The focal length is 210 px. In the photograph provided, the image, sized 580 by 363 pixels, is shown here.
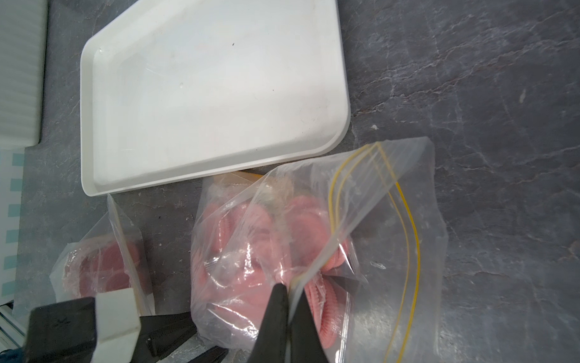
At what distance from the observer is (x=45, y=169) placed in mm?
426

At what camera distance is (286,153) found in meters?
0.197

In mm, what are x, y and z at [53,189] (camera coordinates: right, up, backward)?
(-466, -14, -407)

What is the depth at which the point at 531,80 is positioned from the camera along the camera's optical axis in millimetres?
136

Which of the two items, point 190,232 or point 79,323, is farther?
point 190,232

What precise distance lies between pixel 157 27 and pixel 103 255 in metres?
0.288

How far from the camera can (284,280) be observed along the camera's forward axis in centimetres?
12.6

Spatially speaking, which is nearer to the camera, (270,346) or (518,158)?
(270,346)

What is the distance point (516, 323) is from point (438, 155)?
0.105m

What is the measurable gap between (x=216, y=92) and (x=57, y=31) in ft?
1.613

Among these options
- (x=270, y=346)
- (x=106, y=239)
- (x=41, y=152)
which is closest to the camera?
(x=270, y=346)

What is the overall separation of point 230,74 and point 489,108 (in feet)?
0.728

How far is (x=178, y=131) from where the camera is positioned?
25.8cm

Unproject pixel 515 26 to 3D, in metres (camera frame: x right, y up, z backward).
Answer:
(0.146, 0.093, -0.140)

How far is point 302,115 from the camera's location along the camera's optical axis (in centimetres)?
19.2

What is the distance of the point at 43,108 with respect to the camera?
0.443m

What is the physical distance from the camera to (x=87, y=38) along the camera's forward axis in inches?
14.70
